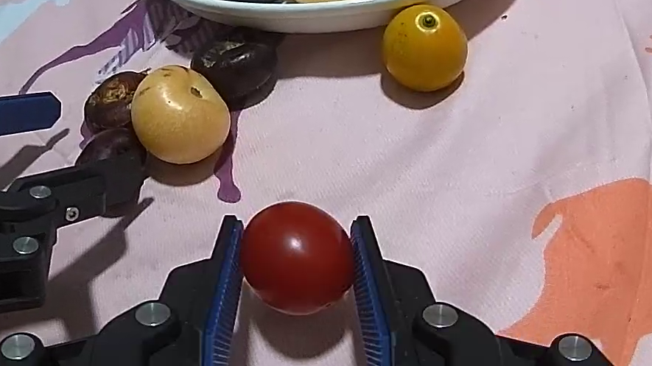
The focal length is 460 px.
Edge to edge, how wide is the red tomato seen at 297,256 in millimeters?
30 millimetres.
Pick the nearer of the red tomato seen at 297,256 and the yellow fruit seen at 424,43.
The red tomato.
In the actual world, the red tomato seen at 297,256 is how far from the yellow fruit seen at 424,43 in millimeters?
105 millimetres.
